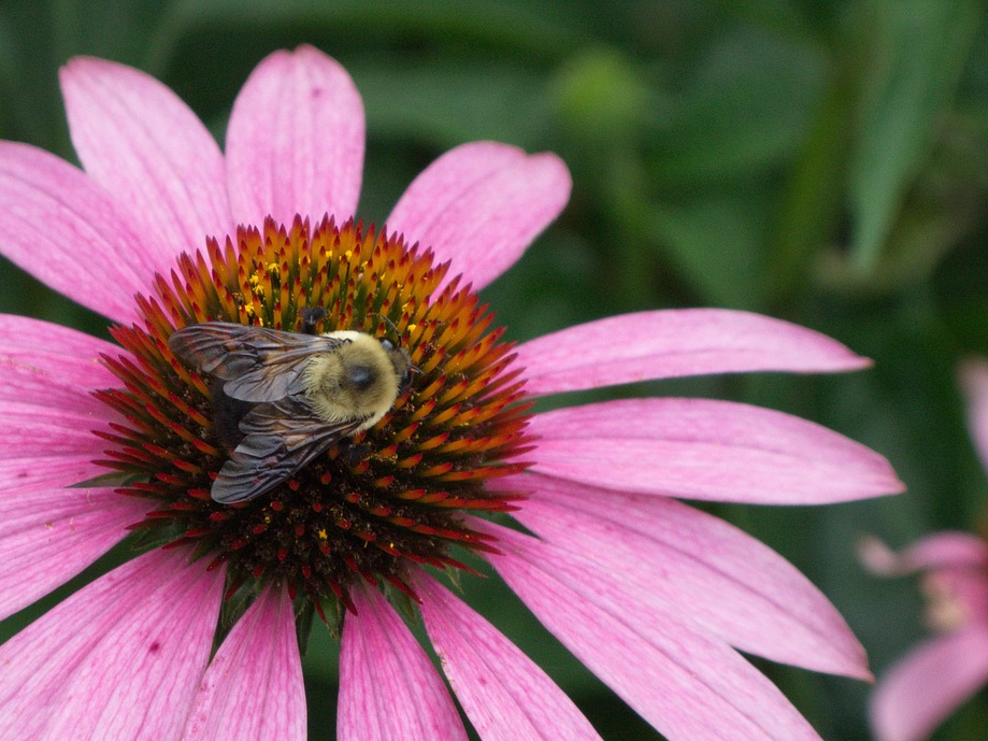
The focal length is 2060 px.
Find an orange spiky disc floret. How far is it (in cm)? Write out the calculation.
Pixel: (345, 482)
Endpoints: (111, 367), (524, 445)
Apparent size = √((524 − 111)² + (445 − 367)²) = 420 px
Real size ≈ 3.2 cm
Distance = focal length × real size ÷ apparent size = 2060 × 3.2 ÷ 420 = 15.7 cm
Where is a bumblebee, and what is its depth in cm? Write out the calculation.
Pixel: (288, 397)
Endpoints: (216, 411), (414, 367)
Apparent size = √((414 − 216)² + (411 − 367)²) = 203 px
Real size ≈ 1.5 cm
Distance = focal length × real size ÷ apparent size = 2060 × 1.5 ÷ 203 = 15.2 cm
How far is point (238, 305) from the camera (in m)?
0.158
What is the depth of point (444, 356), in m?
0.161
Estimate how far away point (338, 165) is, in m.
0.170
